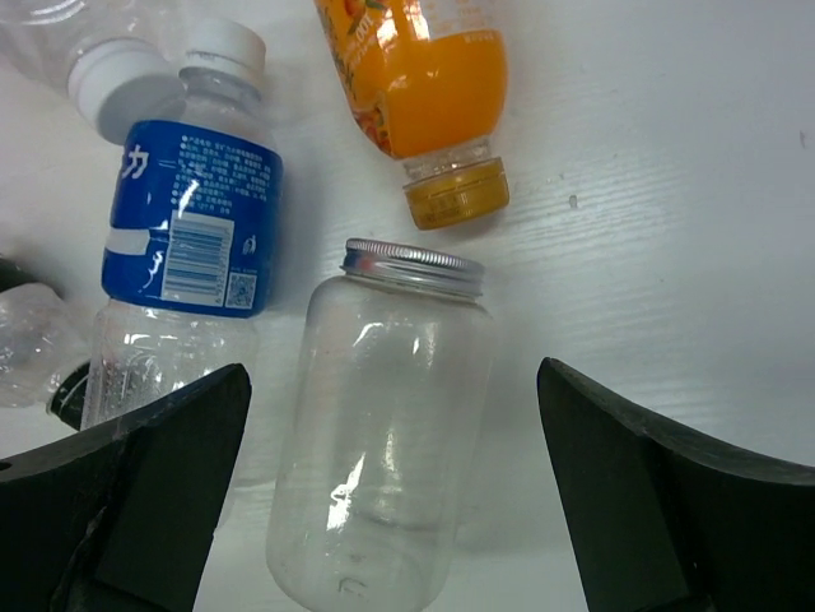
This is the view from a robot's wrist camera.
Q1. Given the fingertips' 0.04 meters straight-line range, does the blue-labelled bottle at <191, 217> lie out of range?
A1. Yes.

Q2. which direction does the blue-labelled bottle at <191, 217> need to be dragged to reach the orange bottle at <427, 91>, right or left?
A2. Right.

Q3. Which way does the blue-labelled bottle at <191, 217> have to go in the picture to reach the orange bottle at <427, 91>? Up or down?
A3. Up.

